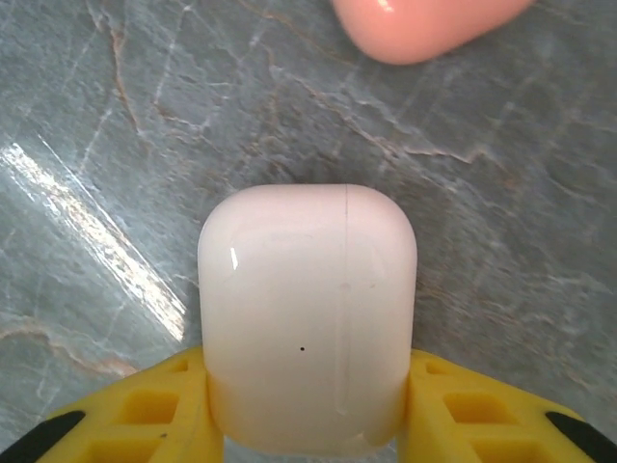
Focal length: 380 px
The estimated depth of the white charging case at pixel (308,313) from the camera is 7.2 centimetres.
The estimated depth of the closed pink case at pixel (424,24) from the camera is 7.0 centimetres.
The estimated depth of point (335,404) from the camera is 7.5 centimetres.
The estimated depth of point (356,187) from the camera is 7.8 centimetres.
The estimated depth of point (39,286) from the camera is 9.6 centimetres.
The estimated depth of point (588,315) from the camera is 10.3 centimetres.
